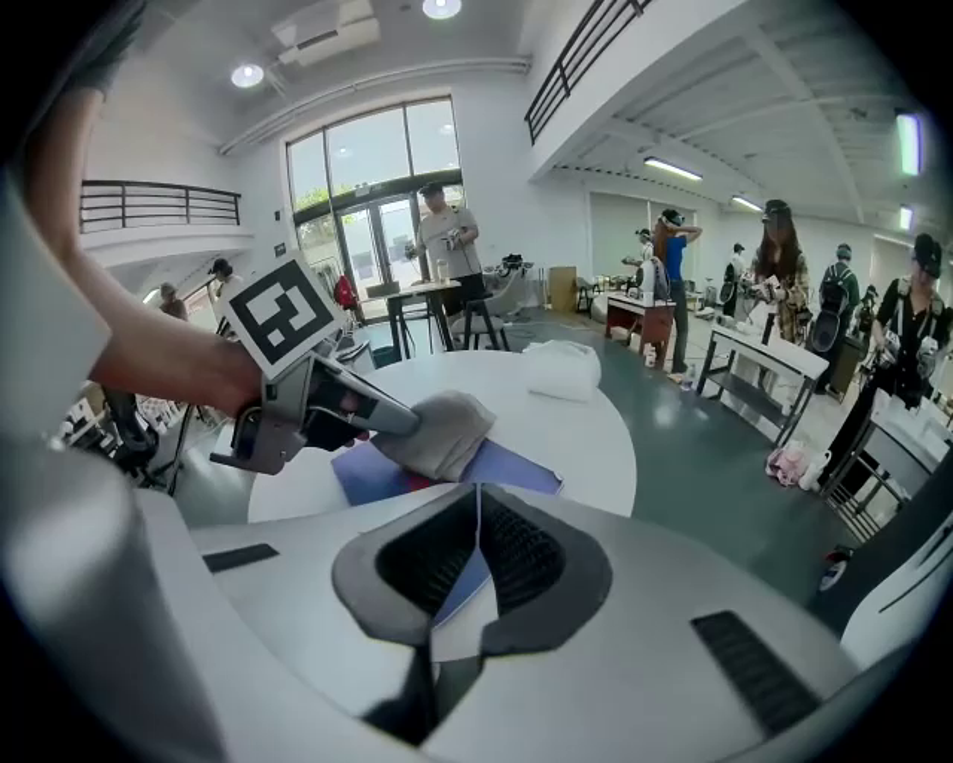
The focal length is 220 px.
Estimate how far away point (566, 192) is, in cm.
315.6
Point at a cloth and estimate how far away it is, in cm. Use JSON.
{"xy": [440, 434], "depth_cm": 22.3}
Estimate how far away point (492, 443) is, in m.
0.237
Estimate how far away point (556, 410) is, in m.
0.281
